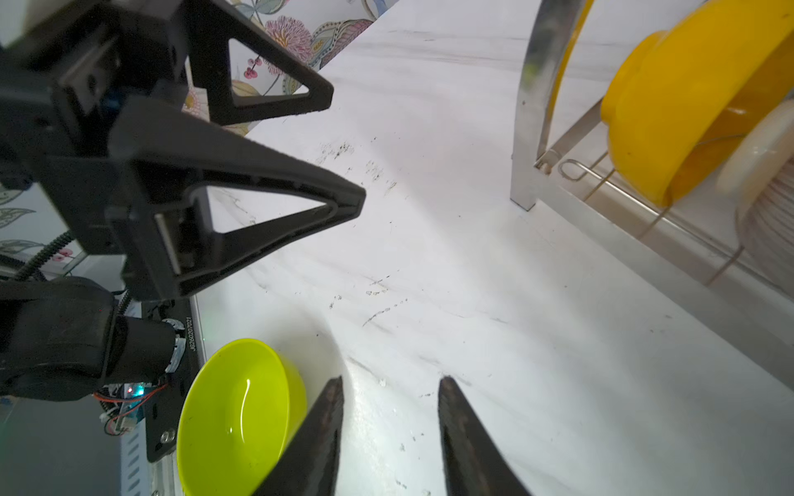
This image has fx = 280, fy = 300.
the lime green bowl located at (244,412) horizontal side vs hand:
Left.
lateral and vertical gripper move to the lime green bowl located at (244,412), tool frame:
Left 13.4 centimetres / down 17.5 centimetres.
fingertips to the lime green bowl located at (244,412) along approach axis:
10.5 centimetres.
